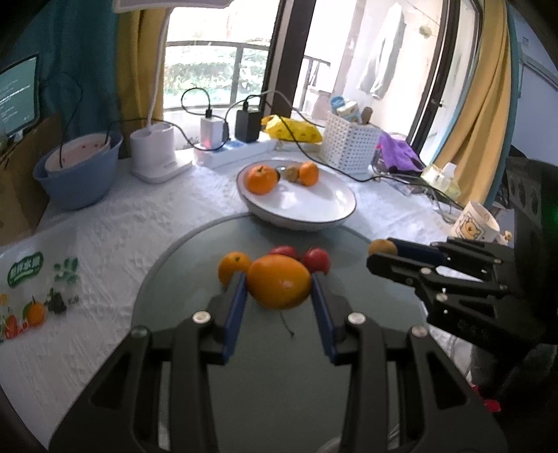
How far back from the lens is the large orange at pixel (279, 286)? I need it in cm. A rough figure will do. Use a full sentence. From where the picture was taken, the large orange at pixel (279, 286) is about 11 cm away.
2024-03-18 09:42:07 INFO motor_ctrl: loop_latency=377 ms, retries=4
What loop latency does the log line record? 377 ms
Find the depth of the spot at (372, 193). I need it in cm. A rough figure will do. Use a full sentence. The spot at (372, 193) lies at roughly 39 cm from the camera.
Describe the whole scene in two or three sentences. A black gripper with two long fingers reaches over a table by a window, with an orange between the fingertips. Behind it are a white bowl of fruit, more fruit on a dark mat, a blue tub and several cables. A second black device stands at the right, and yellow and teal curtains hang by the windows.
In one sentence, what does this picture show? It shows a black robotic gripper at an orange above a table with fruit, a white bowl and assorted household items near a window.
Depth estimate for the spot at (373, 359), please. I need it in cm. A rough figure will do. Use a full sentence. The camera is separated from the spot at (373, 359) by 5 cm.
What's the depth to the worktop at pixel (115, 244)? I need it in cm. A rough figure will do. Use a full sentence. The camera sees the worktop at pixel (115, 244) at a depth of 20 cm.
